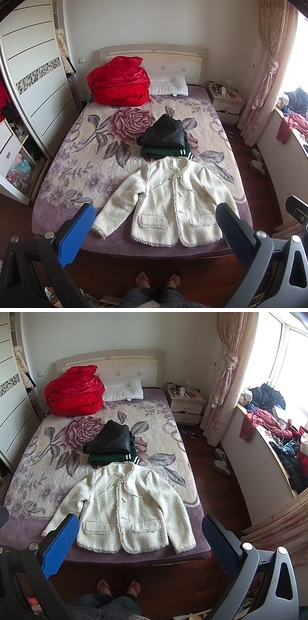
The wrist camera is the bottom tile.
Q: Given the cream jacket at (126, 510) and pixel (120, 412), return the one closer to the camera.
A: The cream jacket at (126, 510)
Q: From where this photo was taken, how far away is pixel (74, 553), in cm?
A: About 80.9 centimeters
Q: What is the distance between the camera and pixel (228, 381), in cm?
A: About 174.8 centimeters
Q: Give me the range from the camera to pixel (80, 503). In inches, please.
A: About 40.6 inches
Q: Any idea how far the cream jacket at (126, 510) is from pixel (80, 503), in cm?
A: About 38.8 centimeters
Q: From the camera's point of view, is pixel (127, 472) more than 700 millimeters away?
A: Yes
